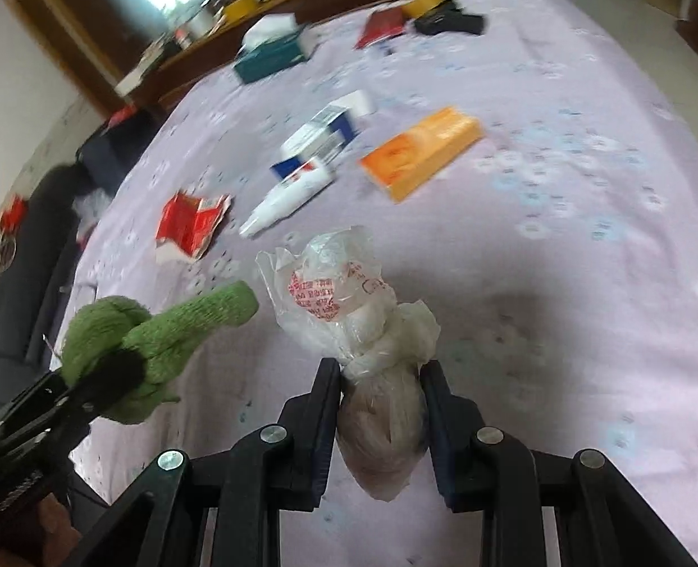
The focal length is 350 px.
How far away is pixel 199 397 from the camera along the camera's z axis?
0.259m

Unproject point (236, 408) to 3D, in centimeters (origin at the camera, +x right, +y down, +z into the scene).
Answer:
(-8.6, 9.4, 23.9)

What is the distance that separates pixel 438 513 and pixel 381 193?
0.240m

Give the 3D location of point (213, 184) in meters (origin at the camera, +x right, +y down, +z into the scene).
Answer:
(-0.178, -0.127, 0.411)

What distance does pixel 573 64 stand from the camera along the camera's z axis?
0.270 metres

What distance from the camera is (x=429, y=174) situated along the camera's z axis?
263 mm

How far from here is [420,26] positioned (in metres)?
0.400

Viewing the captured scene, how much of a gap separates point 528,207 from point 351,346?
0.612 ft

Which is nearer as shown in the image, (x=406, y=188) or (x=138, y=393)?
(x=138, y=393)

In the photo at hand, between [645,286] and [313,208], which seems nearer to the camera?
[645,286]

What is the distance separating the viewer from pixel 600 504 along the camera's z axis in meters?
0.044

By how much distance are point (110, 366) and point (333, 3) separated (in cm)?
92.8

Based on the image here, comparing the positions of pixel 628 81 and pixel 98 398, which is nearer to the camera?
pixel 98 398

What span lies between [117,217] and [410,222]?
1.795 feet

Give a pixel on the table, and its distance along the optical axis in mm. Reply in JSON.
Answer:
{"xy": [580, 239], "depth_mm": 191}

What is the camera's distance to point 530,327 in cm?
18.2

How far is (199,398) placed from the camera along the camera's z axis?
0.847 feet

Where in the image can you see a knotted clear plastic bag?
(352,307)

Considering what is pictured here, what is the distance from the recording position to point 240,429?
9.01 inches
